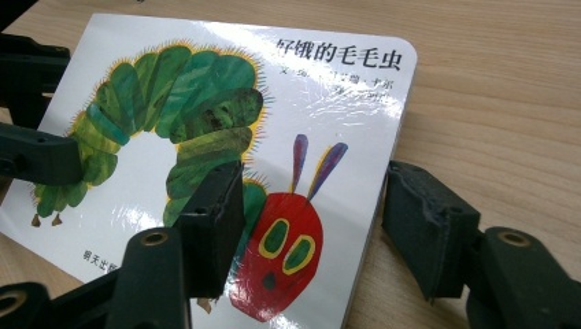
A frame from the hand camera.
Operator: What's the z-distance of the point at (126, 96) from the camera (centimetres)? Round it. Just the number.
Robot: 14
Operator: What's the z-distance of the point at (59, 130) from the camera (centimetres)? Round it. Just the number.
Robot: 15
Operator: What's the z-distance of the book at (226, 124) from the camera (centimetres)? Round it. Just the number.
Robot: 11
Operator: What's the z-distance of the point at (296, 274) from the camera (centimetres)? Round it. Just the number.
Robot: 9
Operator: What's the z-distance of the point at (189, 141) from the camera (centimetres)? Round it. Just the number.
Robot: 11
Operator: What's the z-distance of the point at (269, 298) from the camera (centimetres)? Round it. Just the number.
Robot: 9
